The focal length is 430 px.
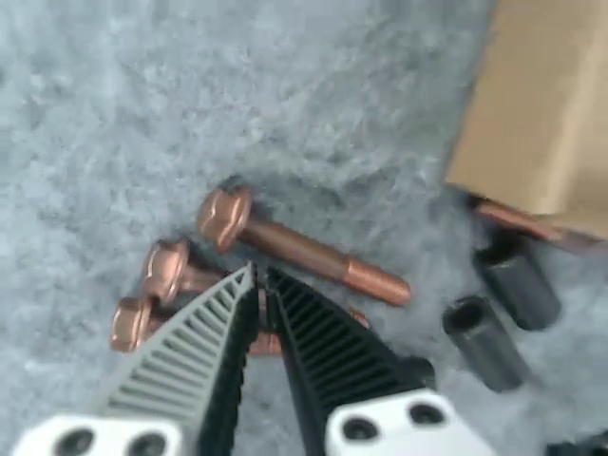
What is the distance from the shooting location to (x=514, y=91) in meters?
0.113

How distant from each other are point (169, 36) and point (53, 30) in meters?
0.030

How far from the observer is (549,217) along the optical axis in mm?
101

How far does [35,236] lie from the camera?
126 millimetres

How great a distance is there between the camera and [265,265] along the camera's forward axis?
13.8 cm

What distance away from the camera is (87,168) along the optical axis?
4.87 inches

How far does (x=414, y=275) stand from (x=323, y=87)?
0.069m

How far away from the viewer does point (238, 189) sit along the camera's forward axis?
12.8 centimetres

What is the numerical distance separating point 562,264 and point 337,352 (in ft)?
0.348

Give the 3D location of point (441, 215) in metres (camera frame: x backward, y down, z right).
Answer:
(-0.143, -0.005, 0.046)

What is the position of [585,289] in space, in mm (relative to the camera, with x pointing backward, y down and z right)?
(-159, 22, 105)

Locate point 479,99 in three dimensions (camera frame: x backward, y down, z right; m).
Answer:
(-0.128, -0.039, 0.052)

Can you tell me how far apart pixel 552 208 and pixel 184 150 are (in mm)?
98

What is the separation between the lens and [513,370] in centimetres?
14.8

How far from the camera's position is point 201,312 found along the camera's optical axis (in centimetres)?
10.7

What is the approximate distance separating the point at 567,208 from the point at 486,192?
0.067 feet

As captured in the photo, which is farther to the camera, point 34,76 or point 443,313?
point 443,313

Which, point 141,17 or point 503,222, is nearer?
point 141,17

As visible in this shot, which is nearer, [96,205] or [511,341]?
[96,205]

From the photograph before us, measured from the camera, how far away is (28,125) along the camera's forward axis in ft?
0.390

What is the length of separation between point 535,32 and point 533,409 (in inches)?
5.54
